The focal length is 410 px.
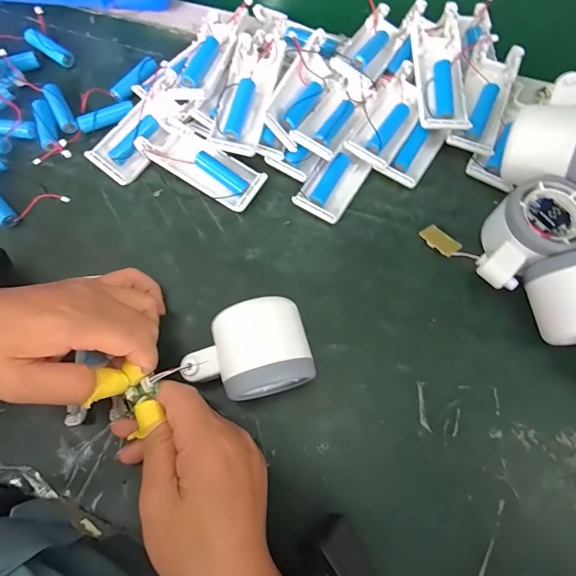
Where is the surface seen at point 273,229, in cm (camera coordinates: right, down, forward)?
(-1.2, -4.8, 33.2)

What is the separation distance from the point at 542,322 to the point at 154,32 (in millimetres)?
424

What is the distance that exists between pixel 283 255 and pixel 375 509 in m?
0.188

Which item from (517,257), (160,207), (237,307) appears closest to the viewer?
(237,307)

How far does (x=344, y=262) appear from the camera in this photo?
32.3 cm

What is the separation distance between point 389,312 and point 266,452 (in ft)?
0.439

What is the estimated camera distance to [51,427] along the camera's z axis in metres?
0.286

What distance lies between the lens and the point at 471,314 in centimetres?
30.6

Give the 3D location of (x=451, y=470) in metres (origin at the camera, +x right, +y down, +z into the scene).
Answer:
(0.109, 0.122, 0.274)

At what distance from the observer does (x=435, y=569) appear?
0.249 m

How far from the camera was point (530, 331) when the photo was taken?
300 millimetres

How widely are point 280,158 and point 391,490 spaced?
0.850ft

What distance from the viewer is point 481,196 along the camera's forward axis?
0.339 meters

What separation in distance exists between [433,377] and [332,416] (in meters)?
0.078

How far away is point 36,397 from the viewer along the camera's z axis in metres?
0.224

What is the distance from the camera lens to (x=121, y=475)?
27.4cm

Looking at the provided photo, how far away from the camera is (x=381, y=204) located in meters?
0.340

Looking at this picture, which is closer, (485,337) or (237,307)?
(237,307)

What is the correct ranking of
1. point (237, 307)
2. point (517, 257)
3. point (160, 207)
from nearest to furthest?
point (237, 307) → point (517, 257) → point (160, 207)

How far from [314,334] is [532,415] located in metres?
0.162

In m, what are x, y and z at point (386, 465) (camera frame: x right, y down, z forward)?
(0.066, 0.118, 0.274)

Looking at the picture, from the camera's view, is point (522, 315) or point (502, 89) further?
point (502, 89)

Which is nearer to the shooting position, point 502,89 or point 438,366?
point 438,366
